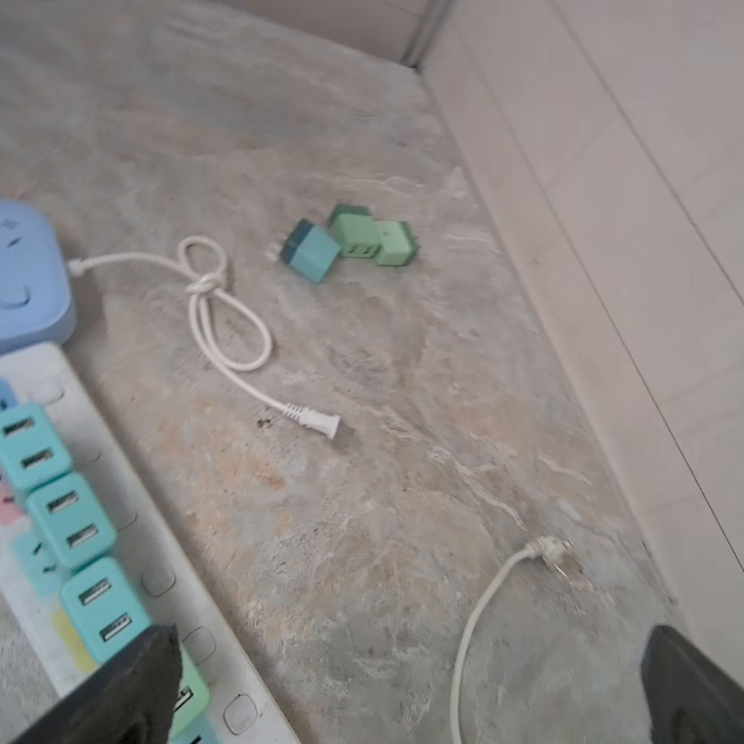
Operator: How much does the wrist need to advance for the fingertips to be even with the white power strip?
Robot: About 10cm along the axis.
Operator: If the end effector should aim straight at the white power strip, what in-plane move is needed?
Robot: About 9cm to the left and 21cm down.
